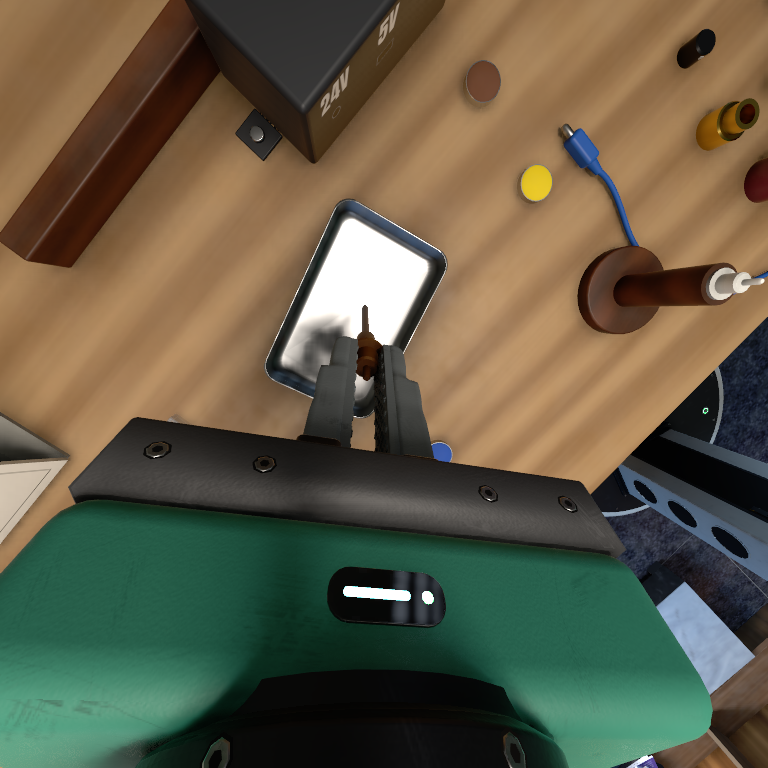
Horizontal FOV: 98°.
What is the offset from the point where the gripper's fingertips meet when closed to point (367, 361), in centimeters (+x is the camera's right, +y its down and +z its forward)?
(0.1, 0.2, -1.0)

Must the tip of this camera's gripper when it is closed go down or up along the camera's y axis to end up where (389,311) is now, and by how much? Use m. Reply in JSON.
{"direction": "up", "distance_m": 0.046}

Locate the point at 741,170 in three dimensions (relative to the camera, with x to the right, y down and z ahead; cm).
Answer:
(30.0, -17.9, 27.9)

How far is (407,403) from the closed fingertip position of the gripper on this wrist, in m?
0.05

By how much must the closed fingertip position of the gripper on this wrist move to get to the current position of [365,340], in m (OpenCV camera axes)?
(0.000, -0.009, -0.004)

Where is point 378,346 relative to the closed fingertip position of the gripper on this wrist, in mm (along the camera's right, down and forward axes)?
(6, -6, -1)

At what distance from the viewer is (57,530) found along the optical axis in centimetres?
5.0

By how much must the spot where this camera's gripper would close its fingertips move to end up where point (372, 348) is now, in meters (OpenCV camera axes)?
(0.003, -0.005, -0.002)

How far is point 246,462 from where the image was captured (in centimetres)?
6.9

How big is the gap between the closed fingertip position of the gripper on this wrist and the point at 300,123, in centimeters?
14.4

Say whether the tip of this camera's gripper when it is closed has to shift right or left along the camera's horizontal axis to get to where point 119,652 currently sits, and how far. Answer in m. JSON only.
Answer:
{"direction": "left", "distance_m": 0.024}

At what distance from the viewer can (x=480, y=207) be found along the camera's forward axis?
0.26 metres

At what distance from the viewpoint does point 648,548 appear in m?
1.36

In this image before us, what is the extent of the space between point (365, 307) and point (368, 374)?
0.08 metres

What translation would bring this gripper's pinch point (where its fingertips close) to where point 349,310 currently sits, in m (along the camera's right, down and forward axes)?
(-0.019, -0.046, 0.100)

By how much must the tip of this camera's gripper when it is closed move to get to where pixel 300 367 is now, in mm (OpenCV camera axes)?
(-59, -1, 105)

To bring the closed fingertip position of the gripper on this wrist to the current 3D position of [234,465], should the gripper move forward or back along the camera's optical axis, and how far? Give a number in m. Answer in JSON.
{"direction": "back", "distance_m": 0.097}

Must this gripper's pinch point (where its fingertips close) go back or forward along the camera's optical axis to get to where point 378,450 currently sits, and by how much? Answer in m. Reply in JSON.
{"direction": "back", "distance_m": 0.049}
